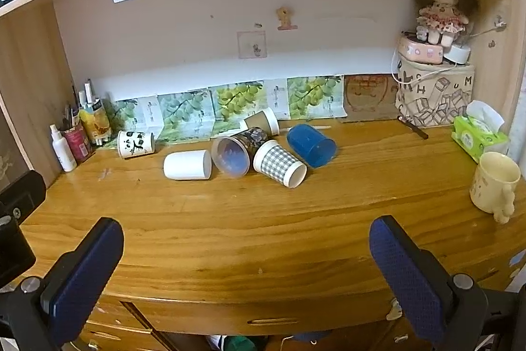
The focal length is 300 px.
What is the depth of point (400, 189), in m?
0.504
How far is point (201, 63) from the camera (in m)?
0.764
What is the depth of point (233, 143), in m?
0.596
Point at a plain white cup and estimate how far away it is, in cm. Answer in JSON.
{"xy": [180, 165], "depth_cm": 59.1}
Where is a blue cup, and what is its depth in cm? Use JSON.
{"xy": [308, 141], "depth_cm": 59.6}
